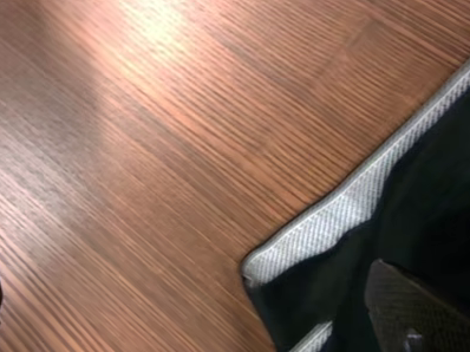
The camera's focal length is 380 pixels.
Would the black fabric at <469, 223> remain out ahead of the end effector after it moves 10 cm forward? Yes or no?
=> no
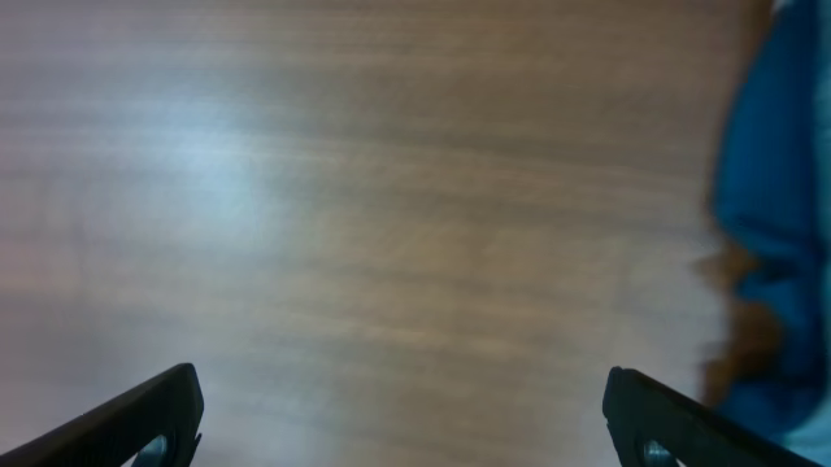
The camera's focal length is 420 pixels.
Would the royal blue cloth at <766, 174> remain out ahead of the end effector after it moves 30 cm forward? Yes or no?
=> no
